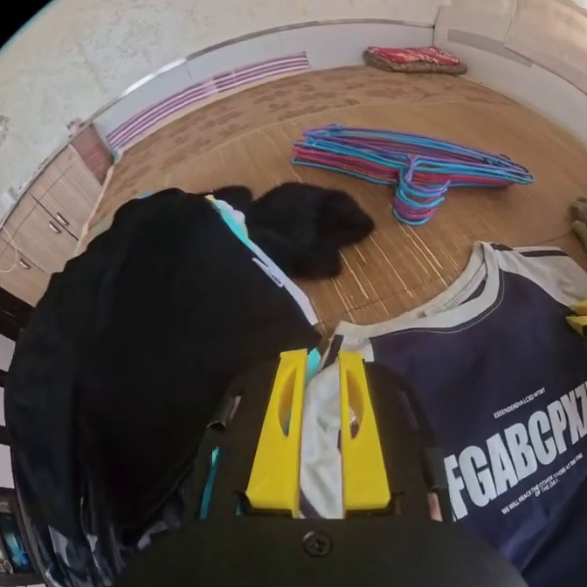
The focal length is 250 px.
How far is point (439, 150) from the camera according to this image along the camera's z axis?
1.315 ft

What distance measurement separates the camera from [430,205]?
32.6cm

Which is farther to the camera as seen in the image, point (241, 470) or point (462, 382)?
point (462, 382)

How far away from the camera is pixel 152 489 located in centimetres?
17.2

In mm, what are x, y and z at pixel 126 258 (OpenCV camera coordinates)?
(-239, -60, 316)

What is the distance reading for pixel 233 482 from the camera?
0.182ft

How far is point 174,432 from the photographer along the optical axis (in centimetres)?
19.4

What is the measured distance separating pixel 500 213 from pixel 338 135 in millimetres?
362

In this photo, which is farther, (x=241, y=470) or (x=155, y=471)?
(x=155, y=471)

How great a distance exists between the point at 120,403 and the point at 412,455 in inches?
11.82

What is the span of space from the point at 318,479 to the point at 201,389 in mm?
133

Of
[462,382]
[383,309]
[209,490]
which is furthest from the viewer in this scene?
[383,309]

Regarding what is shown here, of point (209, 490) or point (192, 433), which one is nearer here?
point (209, 490)

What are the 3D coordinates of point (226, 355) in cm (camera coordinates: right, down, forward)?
(-6.4, 5.6, 22.5)

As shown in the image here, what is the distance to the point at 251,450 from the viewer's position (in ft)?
0.217

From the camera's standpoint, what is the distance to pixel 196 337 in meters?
0.233

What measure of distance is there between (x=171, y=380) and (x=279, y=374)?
17.3 cm

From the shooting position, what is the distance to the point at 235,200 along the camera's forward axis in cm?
43.7

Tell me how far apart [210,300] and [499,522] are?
15.14 inches

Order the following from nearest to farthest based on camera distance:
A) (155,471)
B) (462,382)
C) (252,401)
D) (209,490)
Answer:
(209,490) < (252,401) < (155,471) < (462,382)

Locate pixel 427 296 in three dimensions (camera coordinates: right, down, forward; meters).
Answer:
(0.178, -0.002, 0.300)

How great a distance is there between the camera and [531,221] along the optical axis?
344mm

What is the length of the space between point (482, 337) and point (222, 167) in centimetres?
73.2
